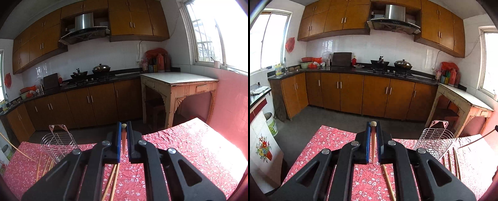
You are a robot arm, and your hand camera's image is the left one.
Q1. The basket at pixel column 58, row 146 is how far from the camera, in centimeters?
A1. 36 centimeters

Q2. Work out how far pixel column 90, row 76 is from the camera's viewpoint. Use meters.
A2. 1.58 meters

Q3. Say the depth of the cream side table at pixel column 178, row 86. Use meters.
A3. 0.61 meters

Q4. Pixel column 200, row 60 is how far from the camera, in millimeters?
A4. 1019 millimeters

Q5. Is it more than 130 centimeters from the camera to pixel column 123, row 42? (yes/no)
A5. Yes

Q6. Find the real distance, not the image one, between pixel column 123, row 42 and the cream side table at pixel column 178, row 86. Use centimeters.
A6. 151 centimeters

